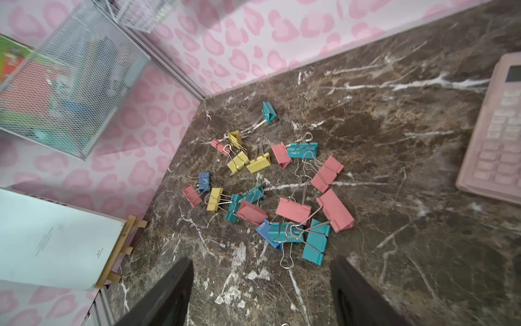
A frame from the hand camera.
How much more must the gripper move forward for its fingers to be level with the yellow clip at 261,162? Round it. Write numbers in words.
Twenty-eight centimetres.
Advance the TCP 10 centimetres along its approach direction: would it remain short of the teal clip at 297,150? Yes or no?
Yes.
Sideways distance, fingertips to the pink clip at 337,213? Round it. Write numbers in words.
Eleven centimetres to the right.
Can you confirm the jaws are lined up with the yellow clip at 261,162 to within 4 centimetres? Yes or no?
No.
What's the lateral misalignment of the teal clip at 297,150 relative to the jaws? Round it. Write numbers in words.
Seven centimetres to the right.
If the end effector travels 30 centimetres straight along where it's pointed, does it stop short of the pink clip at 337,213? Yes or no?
No.
